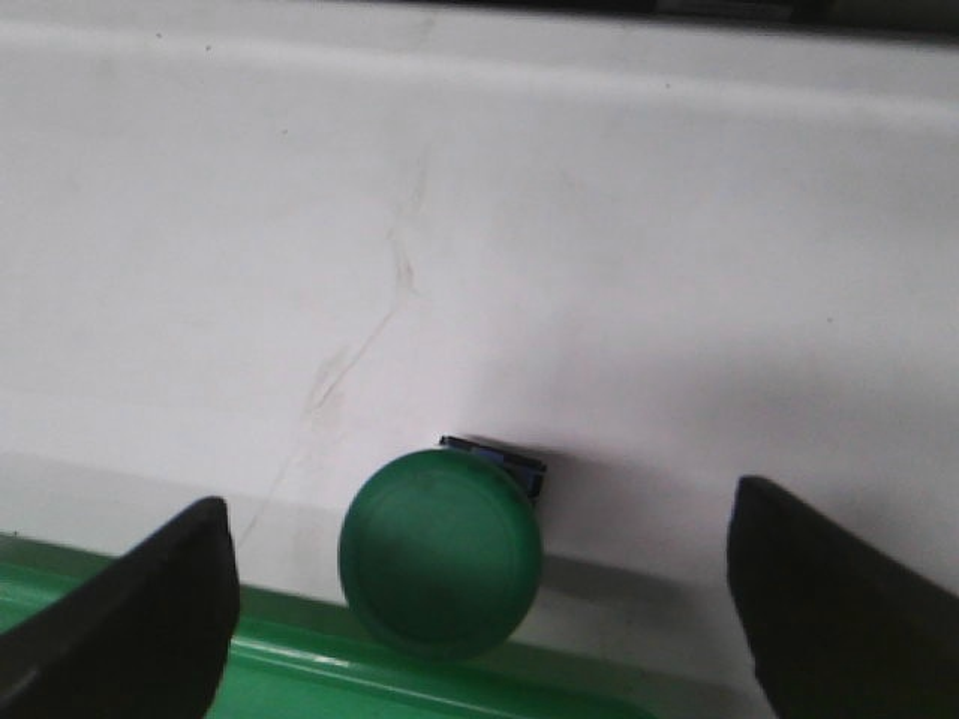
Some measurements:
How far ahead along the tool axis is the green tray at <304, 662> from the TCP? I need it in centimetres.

4.7 centimetres

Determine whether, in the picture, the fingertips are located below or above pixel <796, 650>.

above

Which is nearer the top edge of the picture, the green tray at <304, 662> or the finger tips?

the finger tips

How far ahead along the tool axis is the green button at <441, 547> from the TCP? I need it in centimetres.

1.8 centimetres

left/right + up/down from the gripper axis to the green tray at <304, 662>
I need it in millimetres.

46 millimetres to the left, 69 millimetres down

